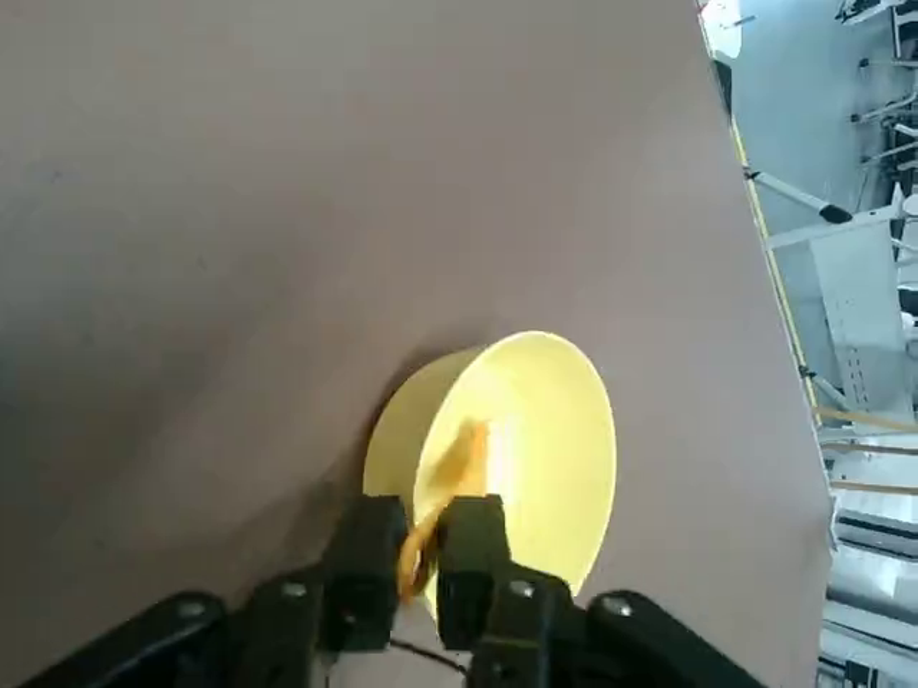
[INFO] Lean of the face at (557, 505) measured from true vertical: 20°
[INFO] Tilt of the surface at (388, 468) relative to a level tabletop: 76°
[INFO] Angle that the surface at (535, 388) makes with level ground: 71°
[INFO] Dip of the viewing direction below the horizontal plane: 46°
